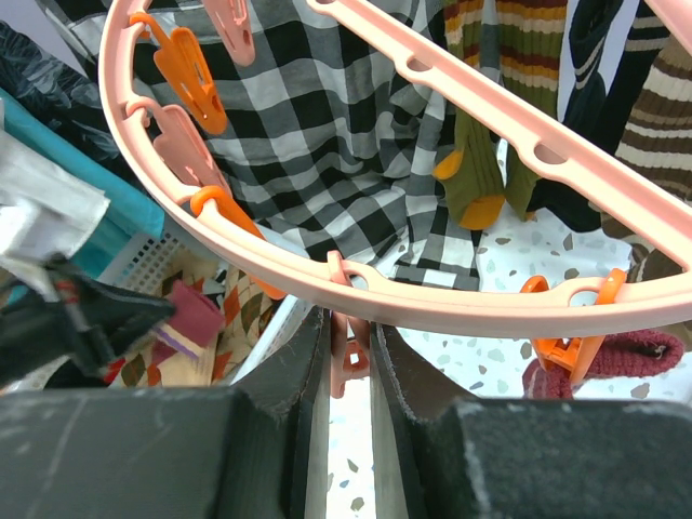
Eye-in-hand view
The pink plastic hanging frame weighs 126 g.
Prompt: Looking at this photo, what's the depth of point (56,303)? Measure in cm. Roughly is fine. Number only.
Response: 32

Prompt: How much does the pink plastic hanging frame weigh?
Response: 126 g

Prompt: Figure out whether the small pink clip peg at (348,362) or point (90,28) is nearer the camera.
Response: small pink clip peg at (348,362)

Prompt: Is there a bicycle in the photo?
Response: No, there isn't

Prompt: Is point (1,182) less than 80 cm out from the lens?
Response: yes

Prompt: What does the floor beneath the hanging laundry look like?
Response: It is a white floor with scattered grey and brown speckles, like terrazzo.

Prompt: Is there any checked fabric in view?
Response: Yes, there is

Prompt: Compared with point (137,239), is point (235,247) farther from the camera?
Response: no

